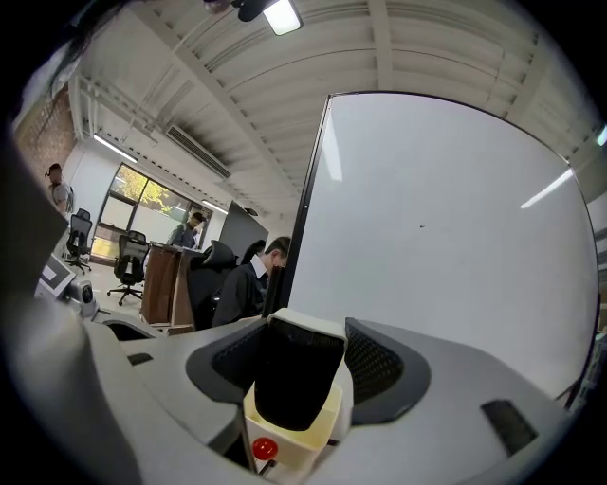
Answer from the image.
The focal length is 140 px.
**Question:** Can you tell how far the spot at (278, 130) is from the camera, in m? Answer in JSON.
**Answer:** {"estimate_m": 1.96}

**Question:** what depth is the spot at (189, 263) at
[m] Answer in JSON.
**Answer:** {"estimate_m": 0.69}

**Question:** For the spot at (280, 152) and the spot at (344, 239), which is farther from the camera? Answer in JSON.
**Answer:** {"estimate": "spot at (280, 152)"}

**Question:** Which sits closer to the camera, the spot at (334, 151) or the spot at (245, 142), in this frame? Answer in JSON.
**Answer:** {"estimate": "spot at (334, 151)"}

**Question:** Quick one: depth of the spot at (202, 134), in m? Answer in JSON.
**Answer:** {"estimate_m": 2.01}

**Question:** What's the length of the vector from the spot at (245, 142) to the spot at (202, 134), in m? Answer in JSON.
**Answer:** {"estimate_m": 0.91}

